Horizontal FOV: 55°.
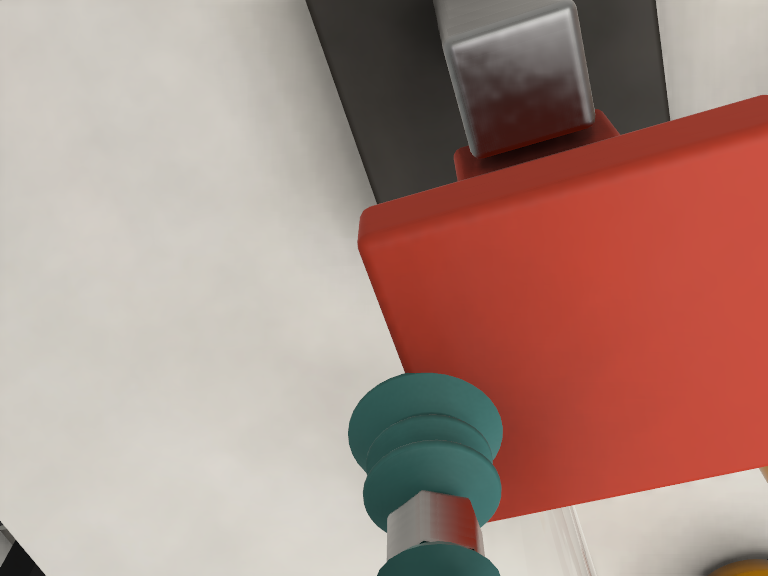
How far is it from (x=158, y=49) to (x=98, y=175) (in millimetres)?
51

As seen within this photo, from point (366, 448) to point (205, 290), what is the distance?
0.177 meters

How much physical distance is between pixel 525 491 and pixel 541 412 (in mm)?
17

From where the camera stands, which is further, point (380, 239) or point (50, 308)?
point (50, 308)

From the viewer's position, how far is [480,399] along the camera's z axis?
112mm

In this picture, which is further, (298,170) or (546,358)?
(298,170)

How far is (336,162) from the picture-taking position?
9.84 inches

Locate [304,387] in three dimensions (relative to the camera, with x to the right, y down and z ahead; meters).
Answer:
(-0.033, 0.041, 0.301)

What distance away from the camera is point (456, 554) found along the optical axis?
3.48 inches

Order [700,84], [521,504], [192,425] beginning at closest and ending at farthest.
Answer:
[521,504], [700,84], [192,425]

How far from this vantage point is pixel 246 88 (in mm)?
237

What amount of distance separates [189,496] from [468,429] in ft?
0.851

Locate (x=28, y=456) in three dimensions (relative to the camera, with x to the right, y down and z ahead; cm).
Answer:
(-15.7, 7.4, 32.3)

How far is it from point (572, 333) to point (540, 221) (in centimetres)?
1.9

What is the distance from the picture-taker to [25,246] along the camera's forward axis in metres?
0.269

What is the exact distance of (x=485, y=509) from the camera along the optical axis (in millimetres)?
106

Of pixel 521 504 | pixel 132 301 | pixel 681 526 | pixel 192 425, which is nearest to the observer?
pixel 521 504

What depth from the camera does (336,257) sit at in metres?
0.269

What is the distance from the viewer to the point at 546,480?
4.81 inches

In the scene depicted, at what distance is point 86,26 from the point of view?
0.228m

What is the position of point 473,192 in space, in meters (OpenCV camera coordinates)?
(0.012, -0.013, 0.101)

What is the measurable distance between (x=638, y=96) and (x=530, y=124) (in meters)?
0.088

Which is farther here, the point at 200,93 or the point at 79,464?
the point at 79,464
